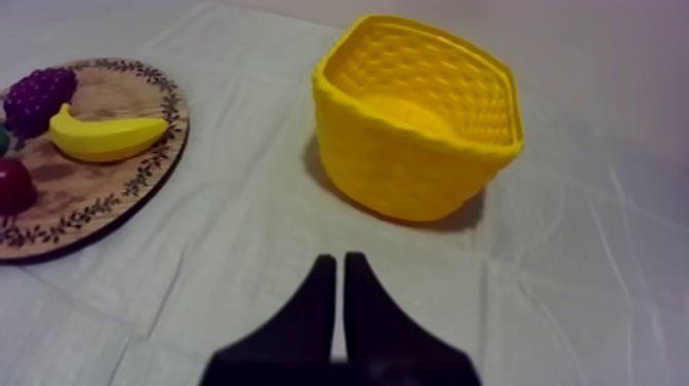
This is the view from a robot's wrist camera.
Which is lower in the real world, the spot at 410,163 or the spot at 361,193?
The spot at 361,193
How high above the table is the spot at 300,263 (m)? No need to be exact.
About 0.00 m
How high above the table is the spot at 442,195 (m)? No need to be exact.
About 0.05 m
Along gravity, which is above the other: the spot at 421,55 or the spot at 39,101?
The spot at 421,55
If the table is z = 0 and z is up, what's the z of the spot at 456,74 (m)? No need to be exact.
About 0.07 m
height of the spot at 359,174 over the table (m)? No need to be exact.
About 0.04 m
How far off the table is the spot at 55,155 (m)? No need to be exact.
About 0.00 m
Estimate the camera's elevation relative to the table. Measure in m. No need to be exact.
About 0.26 m
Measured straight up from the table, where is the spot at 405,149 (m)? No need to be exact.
About 0.09 m
